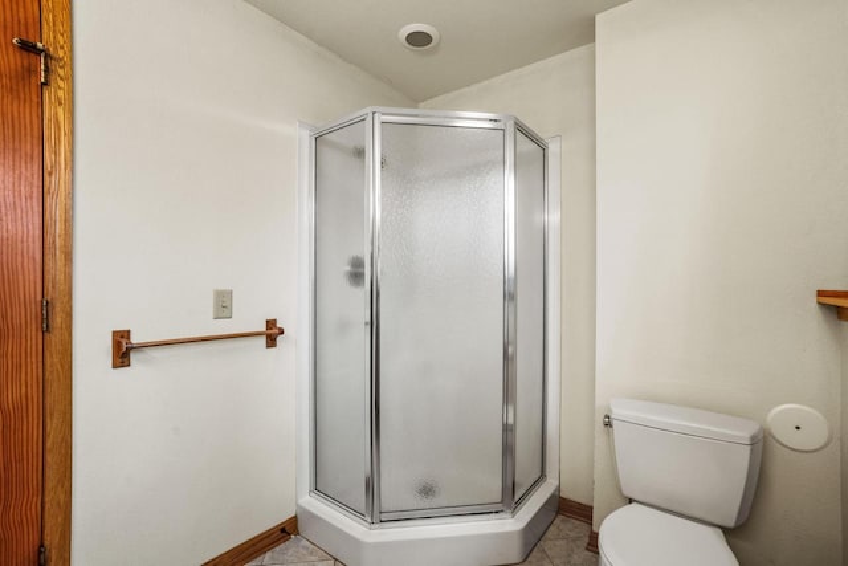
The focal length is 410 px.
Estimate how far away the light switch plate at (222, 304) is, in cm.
165.1
